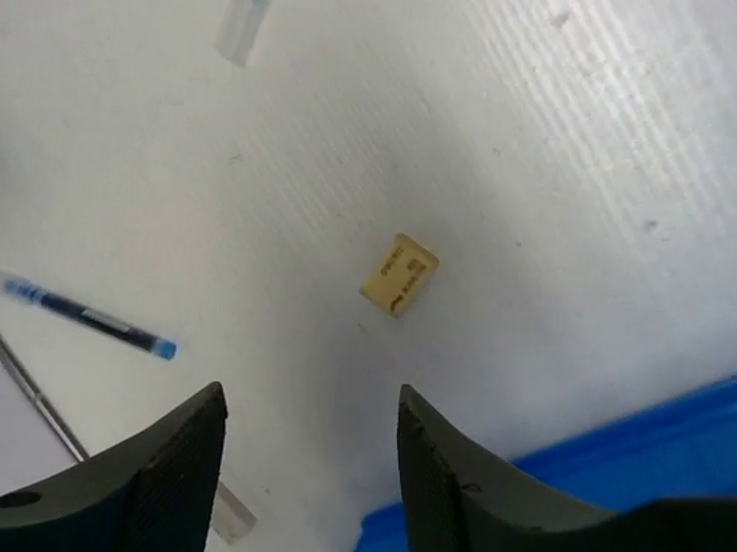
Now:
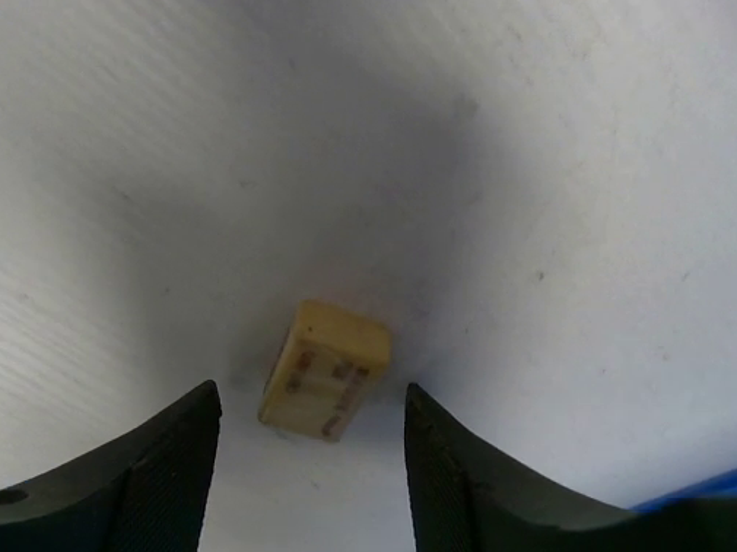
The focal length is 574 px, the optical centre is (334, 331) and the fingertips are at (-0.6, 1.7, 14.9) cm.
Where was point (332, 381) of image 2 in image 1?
[406, 270]
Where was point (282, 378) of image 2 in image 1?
[379, 267]
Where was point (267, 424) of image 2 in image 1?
[363, 294]
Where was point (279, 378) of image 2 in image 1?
[377, 268]
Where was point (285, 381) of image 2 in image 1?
[381, 268]
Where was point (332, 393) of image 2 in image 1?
[404, 277]
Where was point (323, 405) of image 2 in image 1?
[397, 286]
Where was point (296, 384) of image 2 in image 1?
[388, 269]
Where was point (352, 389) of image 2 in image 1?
[415, 277]
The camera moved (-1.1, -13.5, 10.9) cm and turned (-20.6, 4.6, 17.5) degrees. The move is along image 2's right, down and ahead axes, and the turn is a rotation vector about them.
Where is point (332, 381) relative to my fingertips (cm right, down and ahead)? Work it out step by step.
Same point in image 1: (406, 270)
Lens distortion: small
Corrected for the turn = (406, 270) rotated by (20.6, -4.6, -17.5) degrees = (307, 32)
Shift in y = 32 - 381 = -349 px
Pixels from centre = 32 - 331 = -299 px
Depth = (focal length · move down - pixels from centre · move ahead) / shift = (574 · (-13.5) - (-299) · 10.9) / (-349) = (-7749 - (-3259.1)) / (-349) = -4489.9 / (-349) = 12.9 cm
Right of the camera = (x - centre x) · depth / focal length = (332 - 334) · 12.9 / 574 = 0.0 cm
Down from the camera = (y - centre y) · depth / focal length = (381 - 331) · 12.9 / 574 = 1.1 cm
Offset = (right, down, depth) - fingertips = (0.0, 1.1, 12.9) - (-0.6, 1.7, 14.9) = (0.6, -0.6, -2.0) cm
Between the fingers? no
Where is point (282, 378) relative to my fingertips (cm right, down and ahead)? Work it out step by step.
Same point in image 1: (379, 267)
Lens distortion: small
Corrected for the turn = (379, 267) rotated by (20.6, -4.6, -17.5) degrees = (278, 38)
Shift in y = 38 - 378 = -340 px
Pixels from centre = 38 - 331 = -293 px
Depth = (focal length · move down - pixels from centre · move ahead) / shift = (574 · (-13.5) - (-293) · 10.9) / (-340) = (-7749 - (-3193.7)) / (-340) = -4555.3 / (-340) = 13.4 cm
Right of the camera = (x - centre x) · depth / focal length = (282 - 334) · 13.4 / 574 = -1.2 cm
Down from the camera = (y - centre y) · depth / focal length = (378 - 331) · 13.4 / 574 = 1.1 cm
Offset = (right, down, depth) - fingertips = (-1.2, 1.1, 13.4) - (-0.6, 1.7, 14.9) = (-0.6, -0.6, -1.5) cm
Between the fingers? maybe
